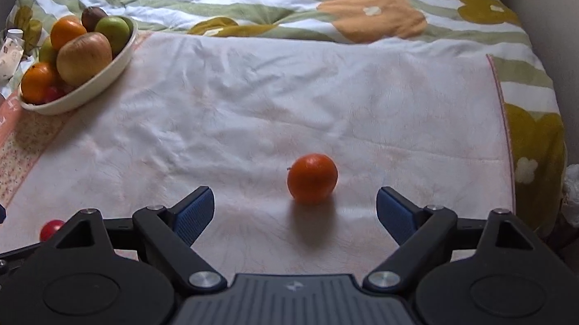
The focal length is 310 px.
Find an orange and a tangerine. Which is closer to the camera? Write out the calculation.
Orange: pixel (313, 173), depth ≈ 20.3 cm
Tangerine: pixel (67, 28), depth ≈ 30.9 cm
Depths: 20.3 < 30.9
Closer to the camera: orange
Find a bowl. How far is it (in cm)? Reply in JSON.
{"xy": [90, 89], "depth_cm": 29.2}
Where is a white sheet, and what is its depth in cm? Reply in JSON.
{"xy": [222, 113], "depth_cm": 28.6}
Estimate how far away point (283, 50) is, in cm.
35.1
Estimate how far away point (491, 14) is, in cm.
72.6
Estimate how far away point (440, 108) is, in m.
0.271
